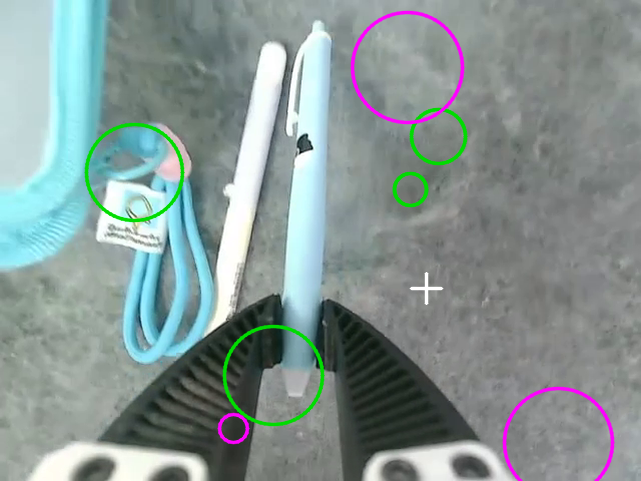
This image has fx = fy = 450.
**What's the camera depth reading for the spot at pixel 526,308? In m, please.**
0.219

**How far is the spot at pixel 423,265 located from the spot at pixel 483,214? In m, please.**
0.037

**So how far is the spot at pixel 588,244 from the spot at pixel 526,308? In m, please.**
0.042

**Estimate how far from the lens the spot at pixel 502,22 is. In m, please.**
0.208

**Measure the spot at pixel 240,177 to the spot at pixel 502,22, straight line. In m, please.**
0.139

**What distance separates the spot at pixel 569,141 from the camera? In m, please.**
0.212

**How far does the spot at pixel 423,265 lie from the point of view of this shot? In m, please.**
0.216

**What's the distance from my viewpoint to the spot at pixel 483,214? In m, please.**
0.214

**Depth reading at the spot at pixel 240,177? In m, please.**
0.203

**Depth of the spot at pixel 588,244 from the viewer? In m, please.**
0.216

